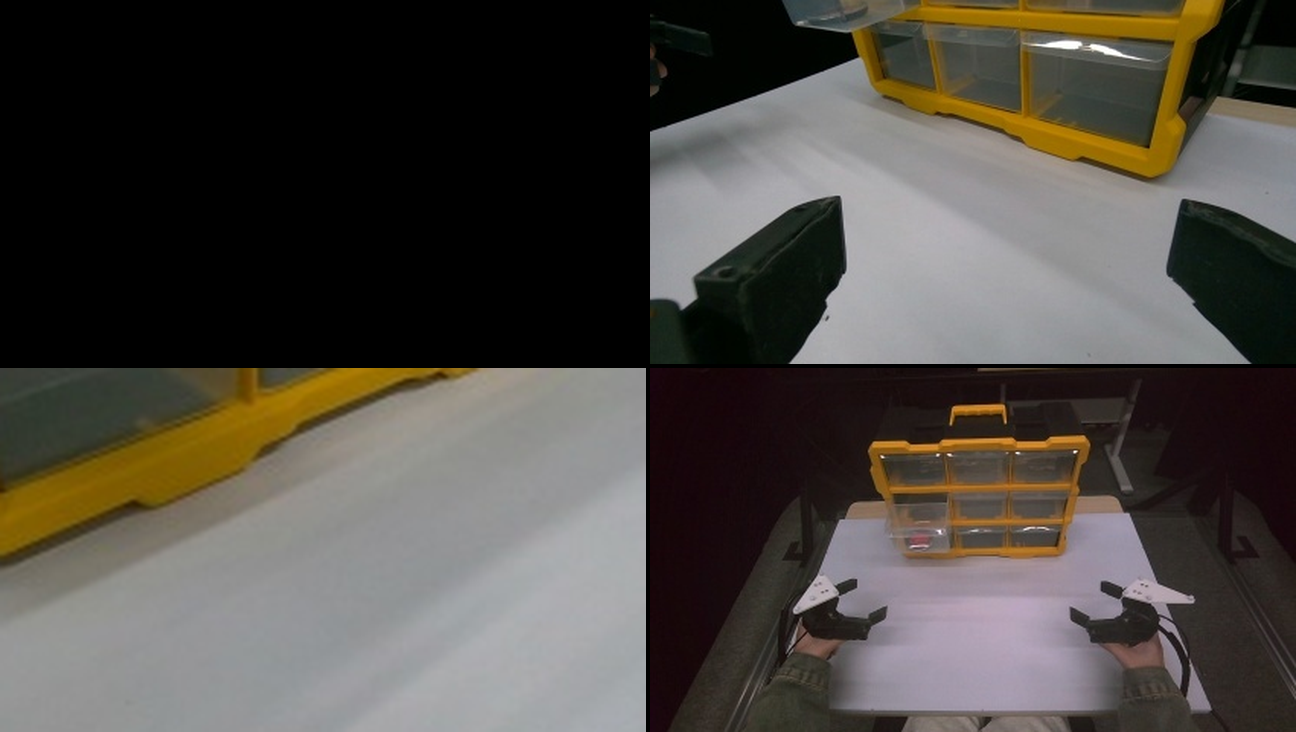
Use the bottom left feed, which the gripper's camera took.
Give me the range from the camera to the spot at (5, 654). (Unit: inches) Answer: That's 9.5 in.
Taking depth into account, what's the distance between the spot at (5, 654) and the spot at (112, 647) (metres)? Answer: Looks like 0.036 m.
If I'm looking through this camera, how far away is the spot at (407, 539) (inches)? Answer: Close to 12.0 in.
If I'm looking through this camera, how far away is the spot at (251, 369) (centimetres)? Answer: 31.9 cm or so.
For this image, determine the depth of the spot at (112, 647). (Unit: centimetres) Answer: 24.8 cm from the camera.
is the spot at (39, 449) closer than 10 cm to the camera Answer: nope
